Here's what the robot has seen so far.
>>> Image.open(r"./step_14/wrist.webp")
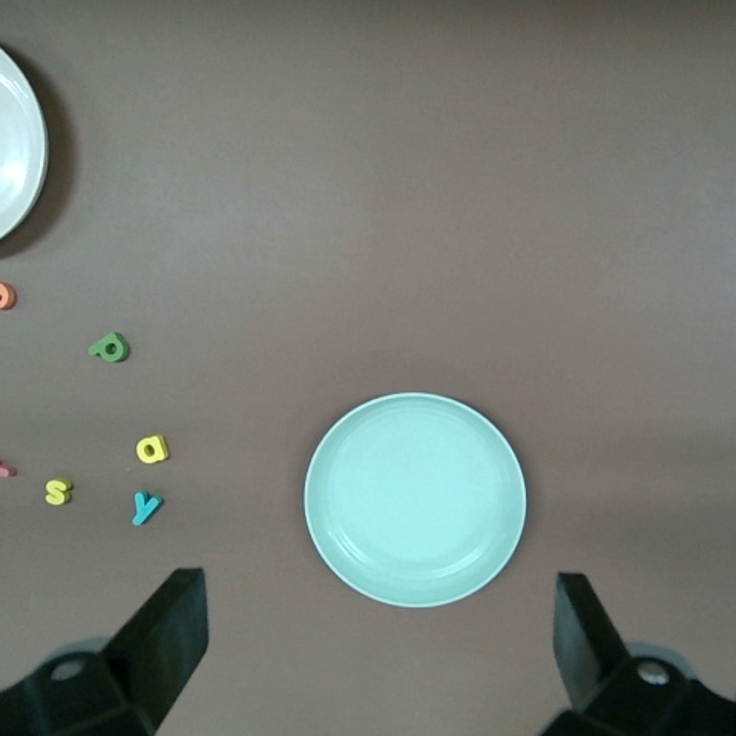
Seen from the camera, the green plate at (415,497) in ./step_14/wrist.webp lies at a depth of 55.0 cm.
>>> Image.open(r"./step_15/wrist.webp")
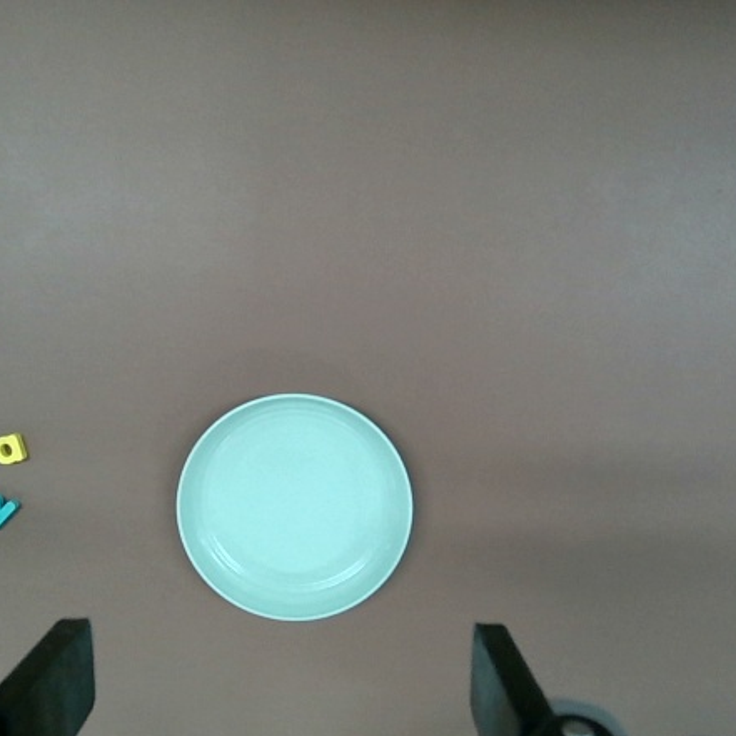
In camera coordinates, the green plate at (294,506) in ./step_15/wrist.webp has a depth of 56.3 cm.
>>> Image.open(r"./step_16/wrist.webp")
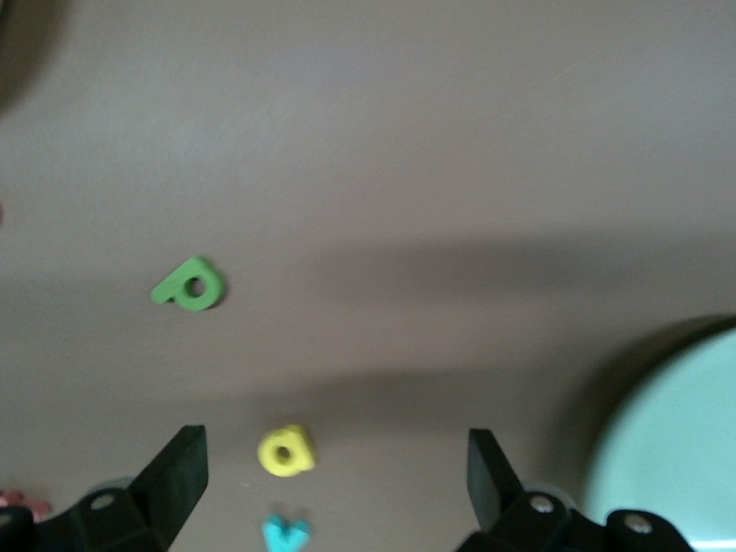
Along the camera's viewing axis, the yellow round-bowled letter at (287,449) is 24.6 cm out.
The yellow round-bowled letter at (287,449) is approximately 3.0 cm in width.
